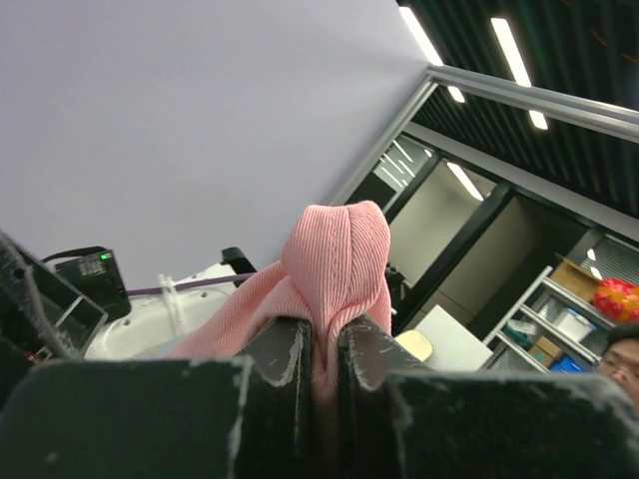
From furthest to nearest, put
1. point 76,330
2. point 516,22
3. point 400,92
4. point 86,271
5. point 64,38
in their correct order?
point 516,22 > point 400,92 > point 64,38 > point 86,271 > point 76,330

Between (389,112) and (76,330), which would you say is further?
(389,112)

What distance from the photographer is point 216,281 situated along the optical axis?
0.467m

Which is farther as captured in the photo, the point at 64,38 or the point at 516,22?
the point at 516,22

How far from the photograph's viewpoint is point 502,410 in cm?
3.1

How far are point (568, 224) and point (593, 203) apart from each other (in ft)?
1.163

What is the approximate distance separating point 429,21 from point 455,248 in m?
2.771

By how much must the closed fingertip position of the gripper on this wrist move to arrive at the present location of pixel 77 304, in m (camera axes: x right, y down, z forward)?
(-0.185, 0.029, 0.138)

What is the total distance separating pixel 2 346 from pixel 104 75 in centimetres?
46.0

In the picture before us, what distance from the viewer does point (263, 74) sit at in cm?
69.7

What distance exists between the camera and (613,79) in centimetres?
255.0

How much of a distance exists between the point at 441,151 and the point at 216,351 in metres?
6.117

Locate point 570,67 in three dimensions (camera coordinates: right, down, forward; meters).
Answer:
(1.738, -1.222, 2.725)

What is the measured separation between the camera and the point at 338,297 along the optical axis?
100 mm

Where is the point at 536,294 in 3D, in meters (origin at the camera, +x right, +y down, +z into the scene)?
(2.285, 0.590, 4.172)

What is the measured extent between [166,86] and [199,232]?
0.287 metres

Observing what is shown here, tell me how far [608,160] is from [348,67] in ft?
13.005

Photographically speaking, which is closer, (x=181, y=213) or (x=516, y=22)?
(x=181, y=213)

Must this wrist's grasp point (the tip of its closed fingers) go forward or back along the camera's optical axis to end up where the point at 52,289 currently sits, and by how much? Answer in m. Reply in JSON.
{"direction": "forward", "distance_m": 0.133}

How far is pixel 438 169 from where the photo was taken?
5.923 metres

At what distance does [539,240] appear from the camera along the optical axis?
4.715 m

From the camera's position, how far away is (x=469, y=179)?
18.154 ft

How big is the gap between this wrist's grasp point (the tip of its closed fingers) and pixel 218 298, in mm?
337

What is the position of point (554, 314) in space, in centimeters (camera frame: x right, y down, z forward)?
(235.1, 76.4, 395.2)

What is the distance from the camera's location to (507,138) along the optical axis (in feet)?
14.804

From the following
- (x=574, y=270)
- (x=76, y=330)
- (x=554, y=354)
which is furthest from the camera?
(x=574, y=270)

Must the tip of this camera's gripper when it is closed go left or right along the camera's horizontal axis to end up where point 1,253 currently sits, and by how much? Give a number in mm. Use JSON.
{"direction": "left", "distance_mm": 219}
